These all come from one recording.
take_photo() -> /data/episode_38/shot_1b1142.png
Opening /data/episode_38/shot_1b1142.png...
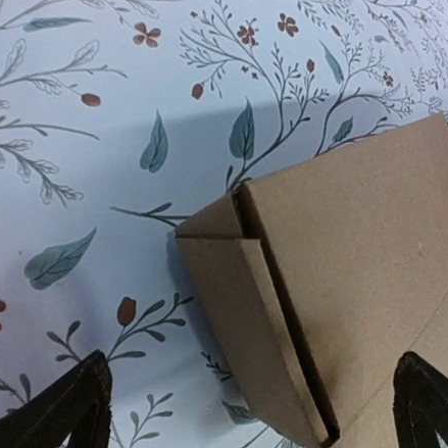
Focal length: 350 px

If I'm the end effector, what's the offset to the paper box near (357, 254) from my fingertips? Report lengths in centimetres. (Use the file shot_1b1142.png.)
3.7 right, 1.9 up, 3.6 forward
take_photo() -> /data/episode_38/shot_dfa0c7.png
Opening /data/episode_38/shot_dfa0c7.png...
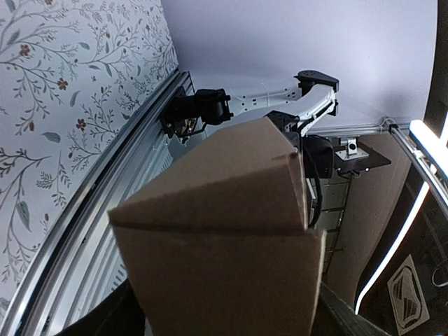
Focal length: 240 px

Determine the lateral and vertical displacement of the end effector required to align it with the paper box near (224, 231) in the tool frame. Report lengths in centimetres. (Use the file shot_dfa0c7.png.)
0.0 right, 5.0 up
